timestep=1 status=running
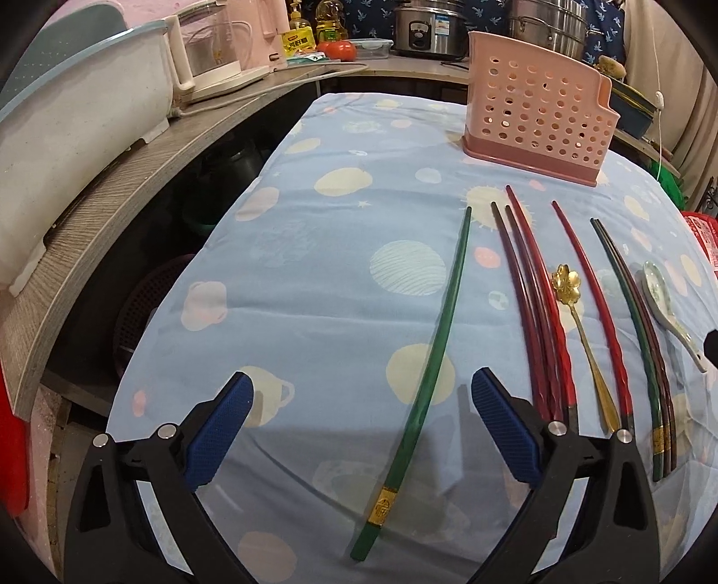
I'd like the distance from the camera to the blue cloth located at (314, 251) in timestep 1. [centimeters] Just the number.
18.9
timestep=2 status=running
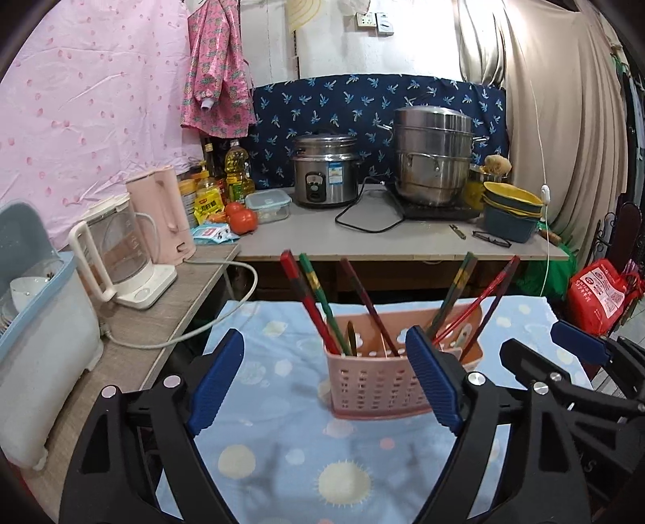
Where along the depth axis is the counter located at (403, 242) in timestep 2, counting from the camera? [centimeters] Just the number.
64.6
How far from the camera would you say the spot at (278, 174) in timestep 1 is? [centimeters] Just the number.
26.3
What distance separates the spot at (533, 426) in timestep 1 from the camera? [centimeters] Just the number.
6.7
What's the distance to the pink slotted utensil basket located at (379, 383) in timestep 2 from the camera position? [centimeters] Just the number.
23.7
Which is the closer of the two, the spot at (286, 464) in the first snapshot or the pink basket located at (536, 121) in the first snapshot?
spot at (286, 464) in the first snapshot
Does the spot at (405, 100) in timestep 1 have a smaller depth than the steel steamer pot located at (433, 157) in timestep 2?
yes
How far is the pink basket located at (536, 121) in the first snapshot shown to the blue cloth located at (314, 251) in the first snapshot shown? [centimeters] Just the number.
26.5
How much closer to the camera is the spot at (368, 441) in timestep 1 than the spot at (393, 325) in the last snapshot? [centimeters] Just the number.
16.0
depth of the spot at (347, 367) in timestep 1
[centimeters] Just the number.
13.8
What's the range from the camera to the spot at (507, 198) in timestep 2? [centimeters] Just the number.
56.0
